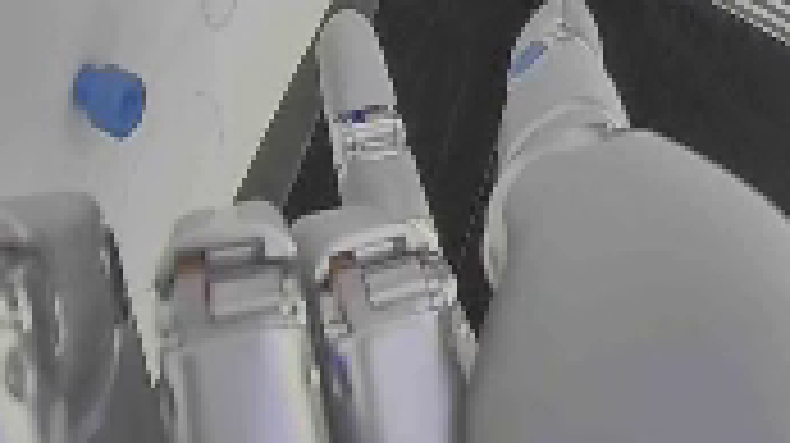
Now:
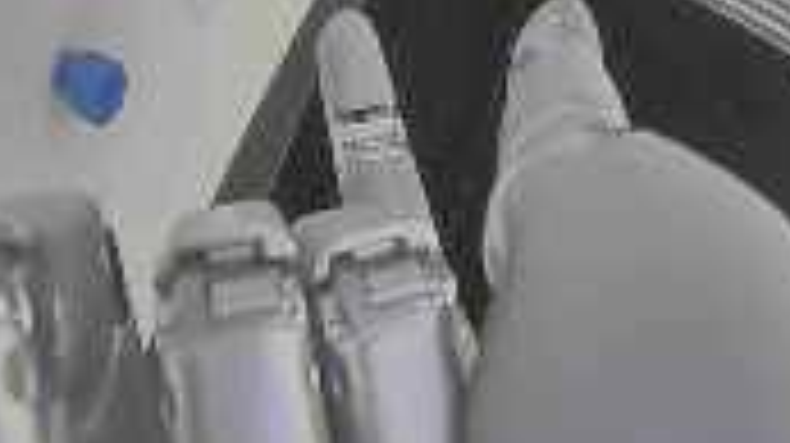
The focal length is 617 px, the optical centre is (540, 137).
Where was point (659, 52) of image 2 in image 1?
[668, 53]
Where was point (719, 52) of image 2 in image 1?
[730, 53]
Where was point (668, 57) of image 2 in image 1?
[677, 58]
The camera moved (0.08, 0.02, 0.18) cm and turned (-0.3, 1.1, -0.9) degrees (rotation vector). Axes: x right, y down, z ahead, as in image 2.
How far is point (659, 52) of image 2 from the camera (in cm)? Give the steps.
In image 1: (668, 53)
Lens distortion: too large to triangulate
Estimated depth ~ 113.7 cm
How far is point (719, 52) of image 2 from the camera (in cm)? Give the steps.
In image 1: (730, 53)
Lens distortion: too large to triangulate
Estimated depth ~ 117.2 cm
